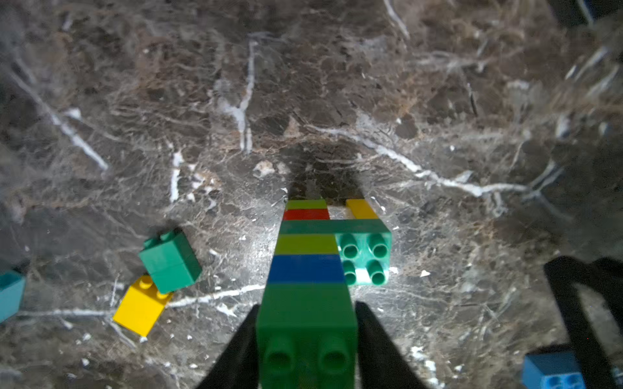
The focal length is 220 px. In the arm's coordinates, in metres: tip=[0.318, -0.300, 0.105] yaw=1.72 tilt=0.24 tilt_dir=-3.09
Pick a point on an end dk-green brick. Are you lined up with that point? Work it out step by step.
End dk-green brick: pixel (304, 323)
Going straight down, the gripper lands at: (303, 226)
Offset right in the picture ≈ 0.000 m
Offset up in the picture ≈ 0.017 m (as if seen from straight overhead; perspective puts the point's pixel below the landing spot)
Picture right, in the arm's axes = (cos(yaw), sin(yaw)) = (cos(1.72), sin(1.72)) = (-0.149, 0.989)
Picture up, in the arm's axes = (-sin(yaw), cos(yaw)) = (-0.989, -0.149)
Move = offset right × picture right + offset up × picture up = 0.000 × (-0.149, 0.989) + 0.017 × (-0.989, -0.149) = (-0.017, -0.003) m
New position = tip + move = (0.318, -0.300) + (-0.017, -0.003) = (0.301, -0.303) m
Distance to move = √((-0.017)² + (-0.003)²) = 0.017 m
Lined up (within 0.02 m)? 0.017 < 0.02, so yes
